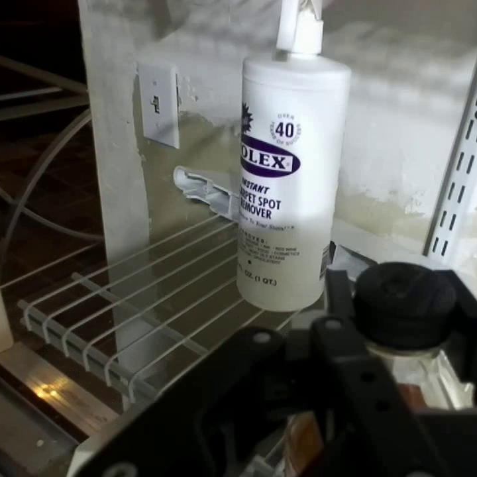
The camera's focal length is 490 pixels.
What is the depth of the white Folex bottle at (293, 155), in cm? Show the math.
Actual size ≈ 7.5 cm
Edges: (241, 153), (340, 157)
Size in pixels = √((340 − 241)² + (157 − 153)²) = 99 px
Distance from the camera = focal length × actual size ÷ size in pixels = 490 × 7.5 ÷ 99 = 37.1 cm
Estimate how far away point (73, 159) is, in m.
3.322
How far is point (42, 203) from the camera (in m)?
2.778
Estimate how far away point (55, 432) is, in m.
1.546
